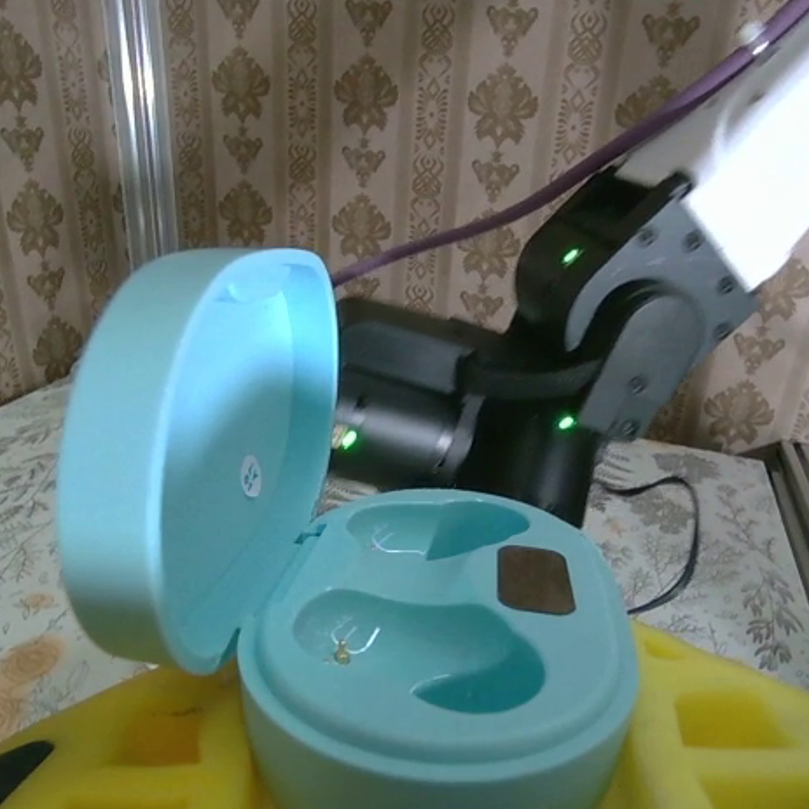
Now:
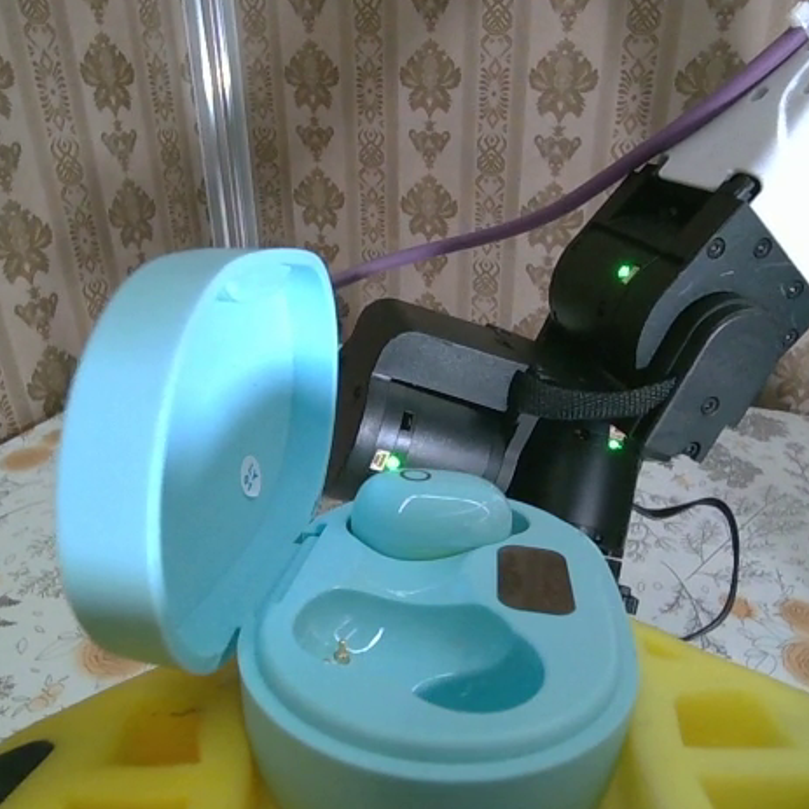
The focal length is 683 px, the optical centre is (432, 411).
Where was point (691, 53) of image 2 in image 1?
[631, 87]
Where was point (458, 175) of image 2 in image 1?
[392, 196]
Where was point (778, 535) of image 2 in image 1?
[711, 586]
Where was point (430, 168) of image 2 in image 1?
[363, 187]
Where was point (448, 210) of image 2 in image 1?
[381, 232]
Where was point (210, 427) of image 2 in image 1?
moved
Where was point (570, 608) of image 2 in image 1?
on the gripper
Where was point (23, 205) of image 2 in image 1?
out of view
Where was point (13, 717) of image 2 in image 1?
out of view
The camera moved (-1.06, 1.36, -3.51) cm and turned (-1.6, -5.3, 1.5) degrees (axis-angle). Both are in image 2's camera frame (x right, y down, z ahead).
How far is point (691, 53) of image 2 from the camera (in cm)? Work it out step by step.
Match in image 1: (631, 87)
Lens distortion: small
Corrected for the turn = (631, 87) rotated by (1.6, 5.3, -1.5) degrees = (696, 46)
Shift in y = 46 - 53 = -7 px, too small to triangulate
Depth by eye ≈ 62.3 cm
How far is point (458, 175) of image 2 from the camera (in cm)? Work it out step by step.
Match in image 1: (392, 196)
Lens distortion: small
Corrected for the turn = (392, 196) rotated by (1.6, 5.3, -1.5) degrees = (449, 175)
Shift in x = 449 - 458 = -9 px, too small to triangulate
Depth by eye ≈ 74.6 cm
